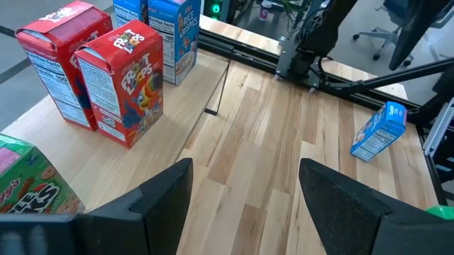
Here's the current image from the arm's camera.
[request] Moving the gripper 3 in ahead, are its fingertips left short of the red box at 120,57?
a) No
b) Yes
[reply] b
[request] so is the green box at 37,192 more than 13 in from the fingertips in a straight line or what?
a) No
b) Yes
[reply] a
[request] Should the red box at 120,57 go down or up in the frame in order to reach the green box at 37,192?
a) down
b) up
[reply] a
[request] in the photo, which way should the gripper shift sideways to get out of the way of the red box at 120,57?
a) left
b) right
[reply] b
